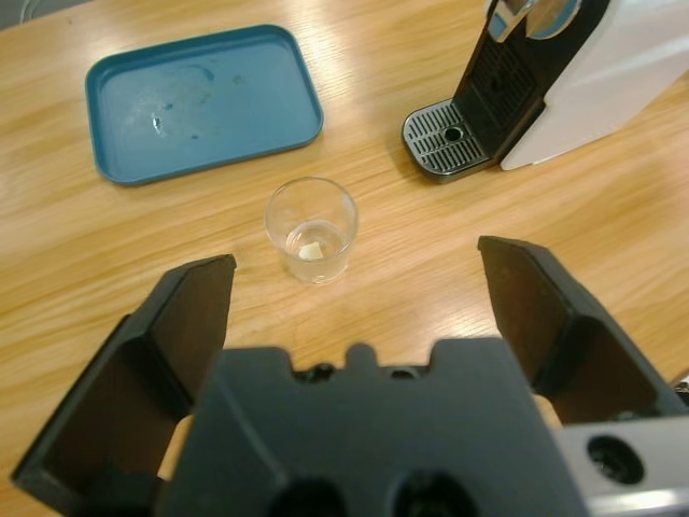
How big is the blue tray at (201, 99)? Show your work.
Physical span ≈ 24.2 cm
Edges: (89, 128), (309, 77)
Span in pixels = sqrt((309 - 89)^2 + (128 - 77)^2) = 226 px
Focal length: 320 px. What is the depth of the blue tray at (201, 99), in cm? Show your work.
Distance = focal length * physical span / span in pixels = 320 * 24.2 / 226 = 34.3 cm
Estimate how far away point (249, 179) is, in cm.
33.9
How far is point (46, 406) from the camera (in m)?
0.271
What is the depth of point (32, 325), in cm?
28.7
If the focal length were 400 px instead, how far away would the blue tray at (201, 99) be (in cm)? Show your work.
Distance = focal length * physical span / span in pixels = 400 * 24.2 / 226 = 42.8 cm
